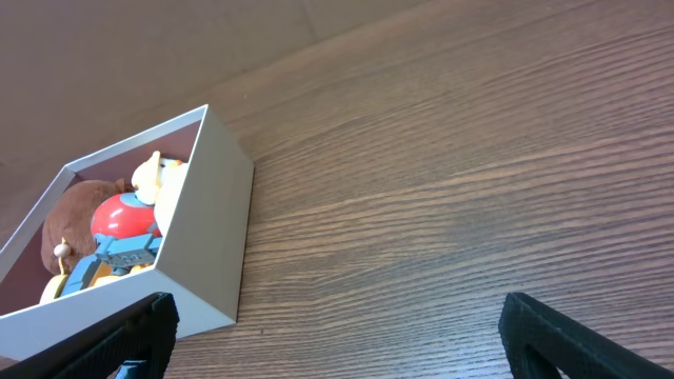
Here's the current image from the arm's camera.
Project the fingertip-to-container located at (211, 237) vector onto the approach axis: how long is it?
(a) 0.106 m
(b) 0.070 m
(c) 0.159 m
(d) 0.240 m
Answer:
(c) 0.159 m
Left of the end effector or right of it, where's the container located at (211, 237)?
(a) left
(b) right
Answer:
(a) left
